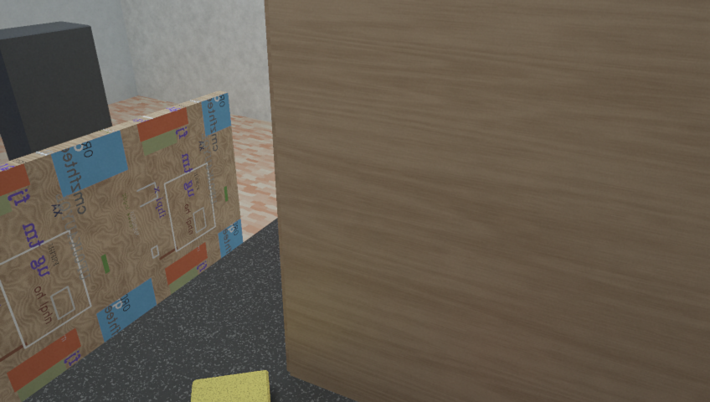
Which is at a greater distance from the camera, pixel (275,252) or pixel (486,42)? pixel (275,252)
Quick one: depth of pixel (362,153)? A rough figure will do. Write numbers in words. three hundred forty millimetres
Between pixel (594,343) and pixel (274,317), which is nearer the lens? pixel (594,343)
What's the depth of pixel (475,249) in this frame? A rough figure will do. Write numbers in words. three hundred thirty-five millimetres
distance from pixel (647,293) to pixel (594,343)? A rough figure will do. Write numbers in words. fifty-one millimetres
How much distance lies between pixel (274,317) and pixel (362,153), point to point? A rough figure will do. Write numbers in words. two hundred seventy-eight millimetres
